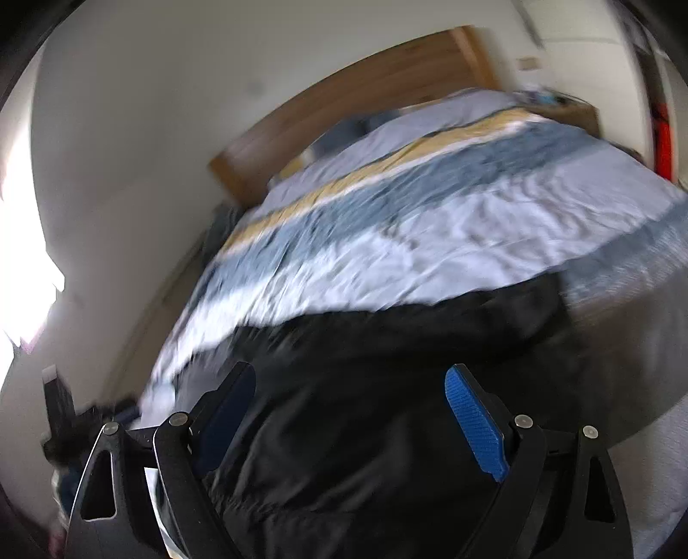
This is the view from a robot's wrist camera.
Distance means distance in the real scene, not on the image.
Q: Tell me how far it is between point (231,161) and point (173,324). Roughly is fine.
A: approx. 1136 millimetres
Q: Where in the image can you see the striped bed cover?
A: (430,224)
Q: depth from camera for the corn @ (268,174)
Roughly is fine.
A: not in frame
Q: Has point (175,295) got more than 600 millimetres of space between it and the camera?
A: yes
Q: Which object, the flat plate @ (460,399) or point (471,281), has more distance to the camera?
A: not in the image
